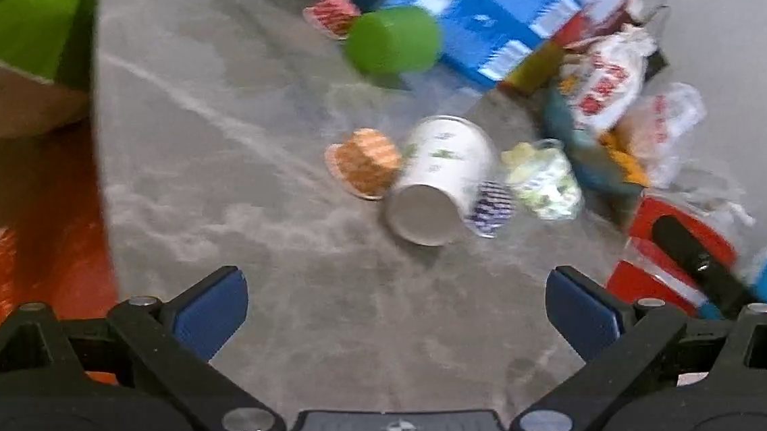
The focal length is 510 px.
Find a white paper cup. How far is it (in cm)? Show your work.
Pixel: (450, 155)
Endpoints: (403, 166), (476, 196)
Apparent size = sqrt((476 - 403)**2 + (196 - 166)**2) = 79 px
Real size ~ 5.3 cm
Depth = focal length * real size / apparent size = 510 * 5.3 / 79 = 34.2 cm
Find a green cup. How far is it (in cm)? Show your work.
Pixel: (393, 39)
Endpoints: (390, 8), (396, 73)
Apparent size = sqrt((396 - 390)**2 + (73 - 8)**2) = 65 px
Real size ~ 6.3 cm
Depth = focal length * real size / apparent size = 510 * 6.3 / 65 = 49.4 cm
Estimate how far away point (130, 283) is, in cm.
18.1
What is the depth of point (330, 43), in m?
0.47
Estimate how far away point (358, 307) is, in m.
0.27
